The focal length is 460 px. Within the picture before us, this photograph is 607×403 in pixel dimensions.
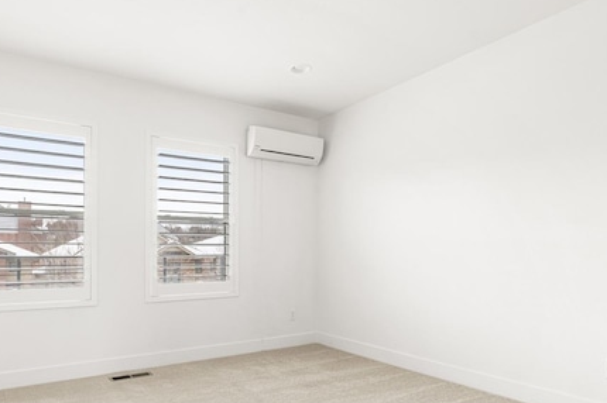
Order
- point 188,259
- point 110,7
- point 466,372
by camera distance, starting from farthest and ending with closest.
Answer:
1. point 188,259
2. point 466,372
3. point 110,7

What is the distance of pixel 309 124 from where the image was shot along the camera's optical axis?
5.42 m

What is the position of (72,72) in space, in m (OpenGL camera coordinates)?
(-1.93, 1.07, -3.84)

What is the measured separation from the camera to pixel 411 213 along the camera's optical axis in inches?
169

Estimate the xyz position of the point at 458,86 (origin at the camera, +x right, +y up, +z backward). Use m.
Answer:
(1.25, 0.93, -3.96)

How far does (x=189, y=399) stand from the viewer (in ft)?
10.4

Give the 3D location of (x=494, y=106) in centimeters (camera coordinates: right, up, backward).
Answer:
(144, 71, -369)

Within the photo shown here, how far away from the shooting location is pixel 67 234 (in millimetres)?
3725

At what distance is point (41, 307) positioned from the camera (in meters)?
3.54

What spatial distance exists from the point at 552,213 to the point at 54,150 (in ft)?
12.4

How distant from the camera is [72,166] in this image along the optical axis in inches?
149

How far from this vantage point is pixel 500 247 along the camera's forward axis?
11.7 ft

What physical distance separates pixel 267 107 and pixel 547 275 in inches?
122

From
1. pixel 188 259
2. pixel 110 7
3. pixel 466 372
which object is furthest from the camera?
pixel 188 259

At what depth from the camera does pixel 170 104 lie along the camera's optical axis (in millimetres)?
4367

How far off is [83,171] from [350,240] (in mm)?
2657

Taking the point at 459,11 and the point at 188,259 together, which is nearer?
the point at 459,11

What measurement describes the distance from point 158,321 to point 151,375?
0.52 metres

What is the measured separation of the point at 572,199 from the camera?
10.4 ft

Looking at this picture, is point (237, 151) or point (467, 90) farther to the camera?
point (237, 151)

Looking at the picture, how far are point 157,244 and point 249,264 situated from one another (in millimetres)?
997

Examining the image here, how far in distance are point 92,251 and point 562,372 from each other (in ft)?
11.9

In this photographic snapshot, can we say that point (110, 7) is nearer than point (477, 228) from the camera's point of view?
Yes
